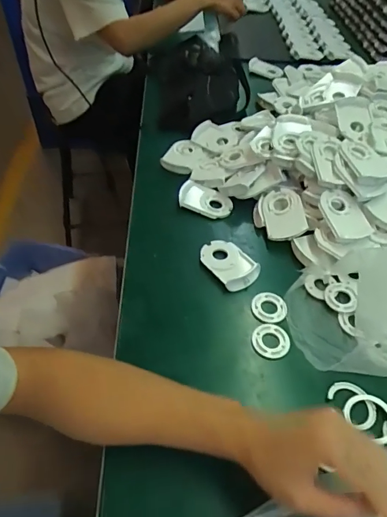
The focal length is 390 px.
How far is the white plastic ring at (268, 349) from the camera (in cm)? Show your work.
Edges: (251, 342), (290, 342)
Physical size ≈ 4.6 cm
Apparent size = 290 - 251 = 39 px
Depth = focal length × physical size / apparent size = 390 × 4.6 / 39 = 46.0 cm
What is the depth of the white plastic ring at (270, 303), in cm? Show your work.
Edges: (251, 308), (286, 308)
Physical size ≈ 4.6 cm
Apparent size = 286 - 251 = 35 px
Depth = focal length × physical size / apparent size = 390 × 4.6 / 35 = 51.3 cm
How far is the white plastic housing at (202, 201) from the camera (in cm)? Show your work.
Edges: (179, 190), (231, 212)
Physical size ≈ 8.9 cm
Apparent size = √((231 - 179)² + (212 - 190)²) = 56 px
Depth = focal length × physical size / apparent size = 390 × 8.9 / 56 = 62.0 cm
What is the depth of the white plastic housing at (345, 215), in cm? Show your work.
Edges: (327, 190), (357, 240)
Physical size ≈ 8.0 cm
Apparent size = √((357 - 327)² + (240 - 190)²) = 58 px
Depth = focal length × physical size / apparent size = 390 × 8.0 / 58 = 53.8 cm
